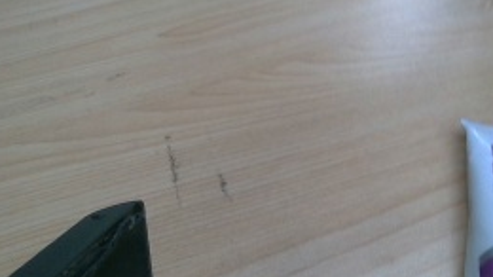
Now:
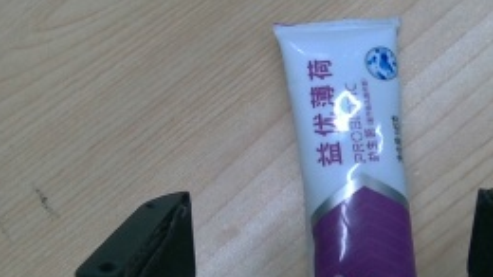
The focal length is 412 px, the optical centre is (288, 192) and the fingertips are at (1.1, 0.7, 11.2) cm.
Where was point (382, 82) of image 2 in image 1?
out of view
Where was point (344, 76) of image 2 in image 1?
out of view
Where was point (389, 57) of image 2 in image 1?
out of view
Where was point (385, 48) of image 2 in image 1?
out of view
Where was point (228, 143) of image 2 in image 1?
[399, 189]
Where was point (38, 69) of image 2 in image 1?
[253, 95]
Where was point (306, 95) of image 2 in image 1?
[488, 165]
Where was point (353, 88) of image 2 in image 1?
out of view
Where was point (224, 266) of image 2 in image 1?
out of view
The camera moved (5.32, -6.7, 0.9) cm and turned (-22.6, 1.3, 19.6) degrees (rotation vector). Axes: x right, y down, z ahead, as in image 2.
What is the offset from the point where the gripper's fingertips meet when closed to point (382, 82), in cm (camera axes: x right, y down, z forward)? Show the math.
Same point in image 1: out of view, so can't triangulate
Depth ~ 14.0 cm
Right of the camera = (x - centre x) * depth / focal length = (382 - 288) * 14.0 / 412 = 3.2 cm
Down from the camera = (y - centre y) * depth / focal length = (82 - 192) * 14.0 / 412 = -3.7 cm
From the fingertips = (right, down, depth) - fingertips = (3.2, -3.7, 14.0) - (1.1, 0.7, 11.2) = (2.1, -4.4, 2.8) cm
Between the fingers? no
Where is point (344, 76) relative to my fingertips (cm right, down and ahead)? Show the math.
Same point in image 1: out of view, so can't triangulate
Depth ~ 13.9 cm
Right of the camera = (x - centre x) * depth / focal length = (344 - 288) * 13.9 / 412 = 1.9 cm
Down from the camera = (y - centre y) * depth / focal length = (76 - 192) * 13.9 / 412 = -3.9 cm
From the fingertips = (right, down, depth) - fingertips = (1.9, -3.9, 13.9) - (1.1, 0.7, 11.2) = (0.8, -4.6, 2.7) cm
Between the fingers? no
